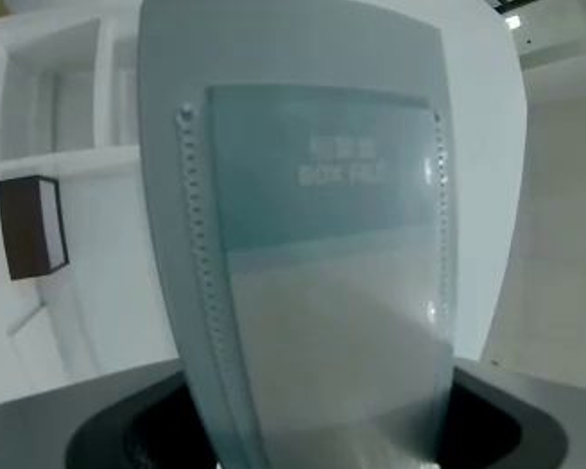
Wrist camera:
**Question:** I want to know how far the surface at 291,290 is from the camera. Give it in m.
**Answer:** approx. 0.065 m

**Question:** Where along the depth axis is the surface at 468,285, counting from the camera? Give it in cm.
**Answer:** approx. 131.3 cm

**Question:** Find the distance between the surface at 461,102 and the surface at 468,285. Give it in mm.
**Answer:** approx. 997 mm

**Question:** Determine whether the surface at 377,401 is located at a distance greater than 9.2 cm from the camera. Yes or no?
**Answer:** no

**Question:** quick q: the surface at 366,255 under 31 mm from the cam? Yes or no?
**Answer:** no

